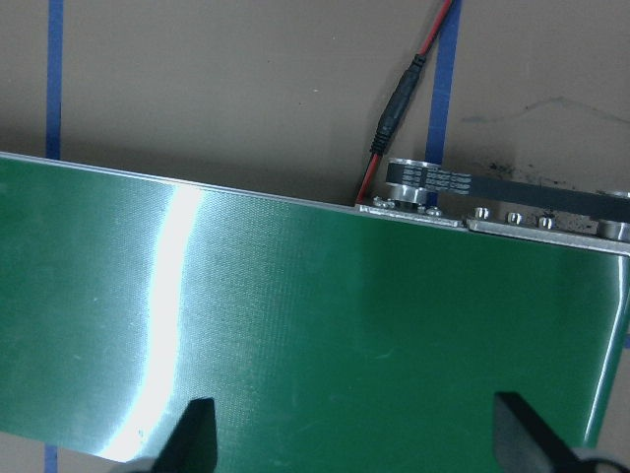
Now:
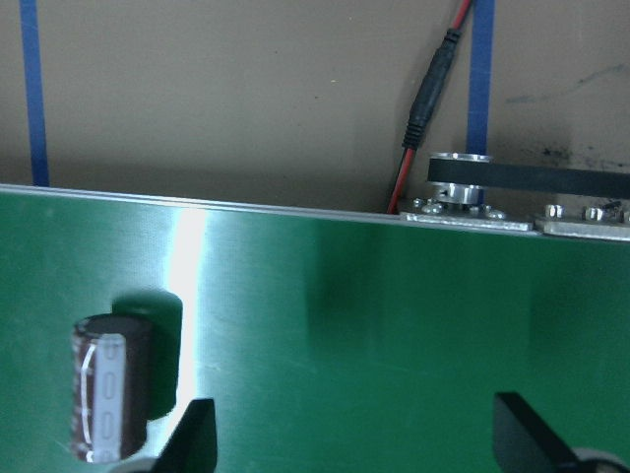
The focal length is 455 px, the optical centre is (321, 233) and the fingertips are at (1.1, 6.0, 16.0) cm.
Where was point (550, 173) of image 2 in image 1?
[488, 182]
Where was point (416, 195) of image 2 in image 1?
[377, 194]
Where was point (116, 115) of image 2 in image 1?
[124, 104]
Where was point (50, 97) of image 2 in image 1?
[68, 84]
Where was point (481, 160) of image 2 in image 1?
[430, 167]
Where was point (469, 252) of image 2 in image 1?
[409, 242]
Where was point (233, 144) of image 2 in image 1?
[225, 137]
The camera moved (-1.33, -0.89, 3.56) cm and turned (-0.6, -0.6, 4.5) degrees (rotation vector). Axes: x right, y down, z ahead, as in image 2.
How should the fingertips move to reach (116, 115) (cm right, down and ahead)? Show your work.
Same point in image 1: (124, 104)
Lens distortion: small
Corrected for the turn = (124, 104) rotated by (0.6, 0.6, -4.5) degrees = (119, 115)
Shift in x = 119 - 116 = 3 px, too small to triangulate
Depth ≈ 25.1 cm
Right of the camera = (x - centre x) · depth / focal length = (116 - 321) · 25.1 / 455 = -11.3 cm
Down from the camera = (y - centre y) · depth / focal length = (115 - 233) · 25.1 / 455 = -6.5 cm
Offset = (right, down, depth) - fingertips = (-11.3, -6.5, 25.1) - (1.1, 6.0, 16.0) = (-12.4, -12.5, 9.1) cm
Between the fingers? no
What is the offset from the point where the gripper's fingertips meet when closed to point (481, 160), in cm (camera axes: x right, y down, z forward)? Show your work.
Same point in image 1: (430, 167)
Lens distortion: small
Corrected for the turn = (430, 167) rotated by (0.6, 0.6, -4.5) degrees = (430, 153)
Shift in x = 430 - 481 = -51 px
Pixels from centre = 430 - 321 = 109 px
Depth = (focal length · move right - pixels from centre · move ahead) / shift = (455 · (-1.33) - 109 · 3.56) / (-51) = (-605.15 - 388.04) / (-51) = -993.19 / (-51) = 19.5 cm
Right of the camera = (x - centre x) · depth / focal length = (481 - 321) · 19.5 / 455 = 6.9 cm
Down from the camera = (y - centre y) · depth / focal length = (160 - 233) · 19.5 / 455 = -3.1 cm
Offset = (right, down, depth) - fingertips = (6.9, -3.1, 19.5) - (1.1, 6.0, 16.0) = (5.8, -9.1, 3.5) cm
Between the fingers? no
